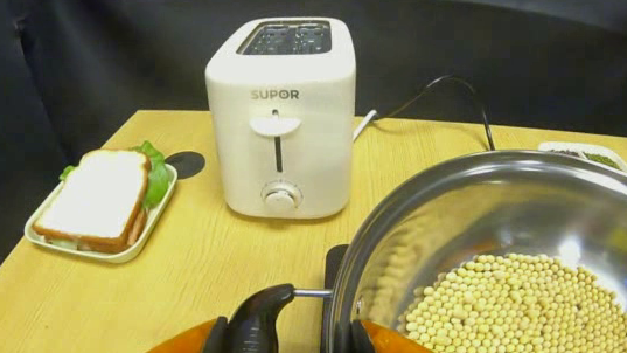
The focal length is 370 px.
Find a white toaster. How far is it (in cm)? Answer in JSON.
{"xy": [281, 71], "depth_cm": 26.1}
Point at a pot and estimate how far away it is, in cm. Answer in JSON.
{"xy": [504, 200], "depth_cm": 21.5}
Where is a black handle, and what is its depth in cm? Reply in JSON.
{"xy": [250, 340], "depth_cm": 12.1}
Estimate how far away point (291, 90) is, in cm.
26.2
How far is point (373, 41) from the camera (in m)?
0.538
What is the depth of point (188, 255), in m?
0.302
